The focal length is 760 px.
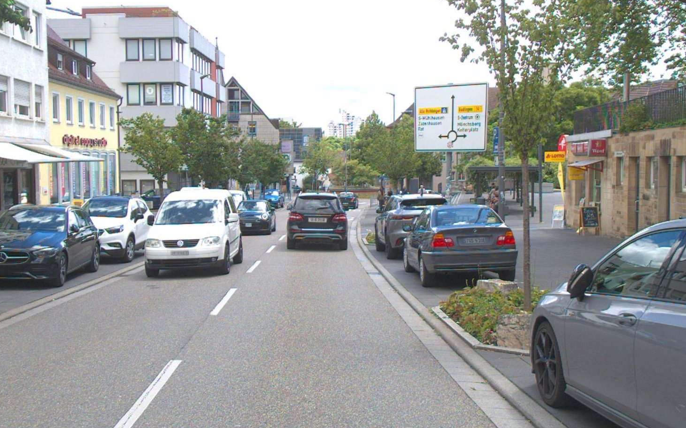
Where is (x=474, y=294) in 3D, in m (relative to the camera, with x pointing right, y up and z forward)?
(1.86, -1.10, 10.80)

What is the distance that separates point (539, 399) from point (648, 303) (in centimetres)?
180

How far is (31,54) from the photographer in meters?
27.7

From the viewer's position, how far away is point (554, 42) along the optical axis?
8.88m

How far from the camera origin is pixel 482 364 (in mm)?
7493

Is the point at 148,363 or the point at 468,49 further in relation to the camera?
the point at 468,49

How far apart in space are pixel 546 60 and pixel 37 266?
9383 mm

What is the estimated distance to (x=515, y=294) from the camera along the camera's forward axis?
11.0 meters

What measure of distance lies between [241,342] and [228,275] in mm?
7447

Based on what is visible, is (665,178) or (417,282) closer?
(417,282)

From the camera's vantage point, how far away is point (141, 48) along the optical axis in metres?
64.2

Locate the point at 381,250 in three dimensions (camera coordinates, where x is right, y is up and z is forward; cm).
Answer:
(118, -105, 2308)

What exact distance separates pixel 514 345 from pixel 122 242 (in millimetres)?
13065

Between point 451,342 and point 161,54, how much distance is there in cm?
5974

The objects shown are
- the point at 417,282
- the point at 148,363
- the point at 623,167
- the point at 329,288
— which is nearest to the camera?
the point at 148,363

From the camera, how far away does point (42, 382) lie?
6640 millimetres

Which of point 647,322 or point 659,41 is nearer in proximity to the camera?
point 647,322

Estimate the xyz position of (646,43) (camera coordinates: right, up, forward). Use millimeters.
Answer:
(9748, 5245, 24680)

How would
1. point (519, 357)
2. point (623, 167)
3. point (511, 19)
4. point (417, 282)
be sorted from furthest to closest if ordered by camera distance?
point (623, 167) > point (417, 282) > point (511, 19) > point (519, 357)

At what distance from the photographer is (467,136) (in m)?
23.5

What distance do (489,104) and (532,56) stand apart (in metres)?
14.1

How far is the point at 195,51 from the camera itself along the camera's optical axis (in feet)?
235

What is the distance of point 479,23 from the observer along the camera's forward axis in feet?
29.9
